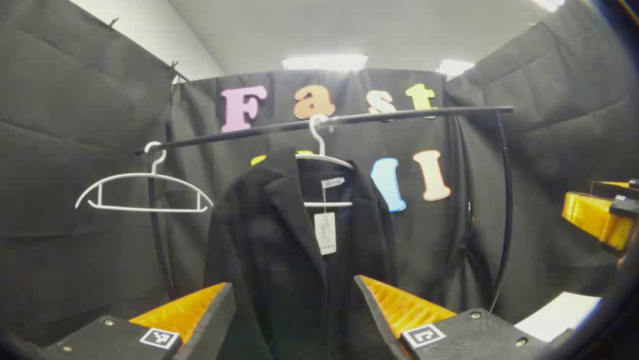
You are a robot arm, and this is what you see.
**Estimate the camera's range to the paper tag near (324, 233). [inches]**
23 in

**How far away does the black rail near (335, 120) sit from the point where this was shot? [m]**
0.56 m

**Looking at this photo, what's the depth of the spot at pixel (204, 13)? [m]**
1.90 m

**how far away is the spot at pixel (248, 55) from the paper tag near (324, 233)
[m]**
3.25 m

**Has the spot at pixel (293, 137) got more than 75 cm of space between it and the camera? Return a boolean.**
True

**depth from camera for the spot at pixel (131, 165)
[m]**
0.98 m

